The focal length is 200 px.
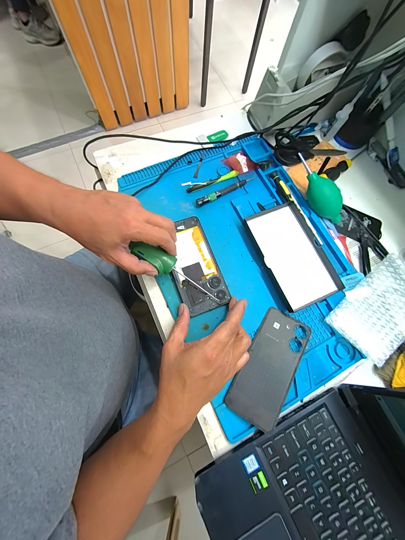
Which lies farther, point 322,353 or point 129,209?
point 322,353

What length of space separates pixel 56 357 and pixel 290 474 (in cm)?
33.4

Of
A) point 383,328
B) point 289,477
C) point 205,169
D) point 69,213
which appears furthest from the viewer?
point 205,169

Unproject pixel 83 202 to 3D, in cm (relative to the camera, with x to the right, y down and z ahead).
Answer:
(-14.2, -8.1, 23.8)

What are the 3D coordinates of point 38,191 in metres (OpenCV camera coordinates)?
(-0.197, -0.094, 0.240)

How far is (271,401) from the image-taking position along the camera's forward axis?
0.286 m

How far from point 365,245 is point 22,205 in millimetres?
548

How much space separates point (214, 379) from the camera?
0.251 metres

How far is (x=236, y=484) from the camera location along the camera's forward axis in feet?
0.846

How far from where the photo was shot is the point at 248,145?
1.383 ft

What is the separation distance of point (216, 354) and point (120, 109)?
1734 mm

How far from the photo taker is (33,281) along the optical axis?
0.241 metres

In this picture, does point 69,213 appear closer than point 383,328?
Yes

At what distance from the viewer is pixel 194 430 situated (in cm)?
91.3

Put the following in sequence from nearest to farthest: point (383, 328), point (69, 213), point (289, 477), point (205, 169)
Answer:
point (69, 213), point (289, 477), point (383, 328), point (205, 169)

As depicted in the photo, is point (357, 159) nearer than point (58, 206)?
No

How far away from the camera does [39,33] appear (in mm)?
1649

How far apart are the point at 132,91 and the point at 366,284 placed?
1657mm

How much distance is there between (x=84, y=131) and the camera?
1351mm

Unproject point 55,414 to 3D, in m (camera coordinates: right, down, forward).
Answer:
(-0.145, 0.142, 0.197)

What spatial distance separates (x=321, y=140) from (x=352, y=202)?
160mm

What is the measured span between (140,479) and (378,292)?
0.433 metres

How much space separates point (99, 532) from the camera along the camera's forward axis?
23.5cm
